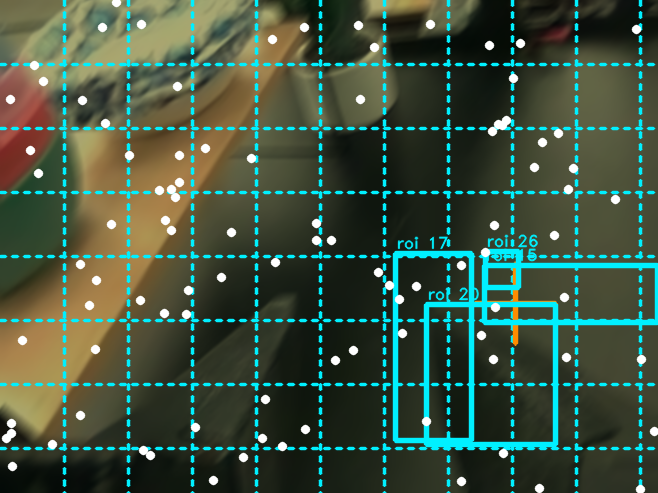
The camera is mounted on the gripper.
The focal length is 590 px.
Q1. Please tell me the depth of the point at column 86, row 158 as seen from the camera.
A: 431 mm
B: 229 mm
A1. A

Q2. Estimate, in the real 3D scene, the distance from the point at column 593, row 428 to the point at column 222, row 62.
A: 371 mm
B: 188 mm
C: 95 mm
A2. A

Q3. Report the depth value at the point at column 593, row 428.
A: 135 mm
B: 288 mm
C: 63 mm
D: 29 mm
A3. C

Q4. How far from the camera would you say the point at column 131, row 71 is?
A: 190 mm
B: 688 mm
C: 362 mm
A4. C

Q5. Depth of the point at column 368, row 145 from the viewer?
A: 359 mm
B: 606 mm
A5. B

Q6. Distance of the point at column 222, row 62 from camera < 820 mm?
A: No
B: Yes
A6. B

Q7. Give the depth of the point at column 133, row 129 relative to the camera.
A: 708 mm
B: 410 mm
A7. B

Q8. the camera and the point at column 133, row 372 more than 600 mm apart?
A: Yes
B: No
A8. B

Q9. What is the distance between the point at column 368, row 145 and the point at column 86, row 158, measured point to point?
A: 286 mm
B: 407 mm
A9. A

